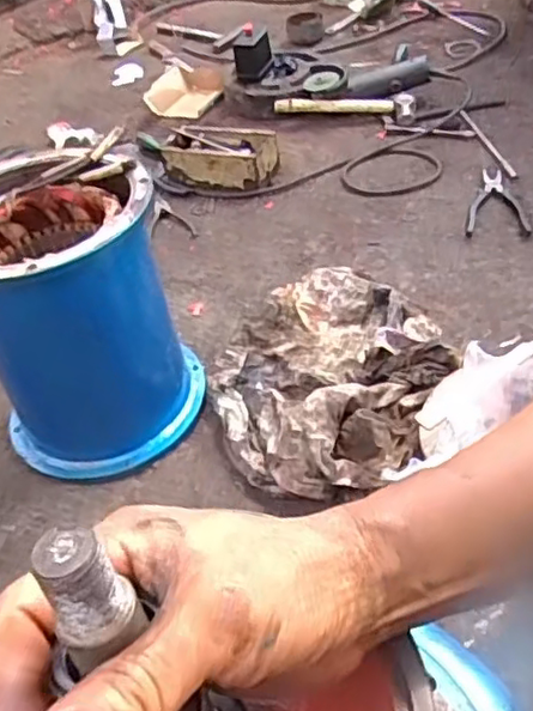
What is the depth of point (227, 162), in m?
1.39
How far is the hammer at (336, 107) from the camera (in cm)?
156.3
